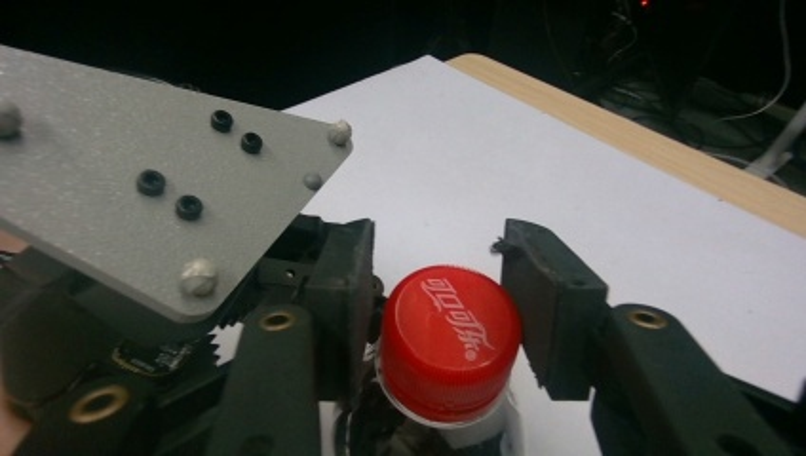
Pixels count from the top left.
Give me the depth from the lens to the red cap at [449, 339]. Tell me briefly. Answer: Approximately 3.2 inches.
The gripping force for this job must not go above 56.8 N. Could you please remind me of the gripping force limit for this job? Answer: 56.8 N
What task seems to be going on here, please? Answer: Gripping or unscrewing a bottle cap
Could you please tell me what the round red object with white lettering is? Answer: It is the screw cap of a bottle.
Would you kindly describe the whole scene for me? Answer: Two dark gripper jaws sit on either side of a red-capped bottle, above a white surface with a light wooden edge. A grey plate with small black and rounded metallic fittings is at the upper left. The background is dark, with some cables visible at the upper right.
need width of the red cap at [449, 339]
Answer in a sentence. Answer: I'd estimate 1.1 inches.
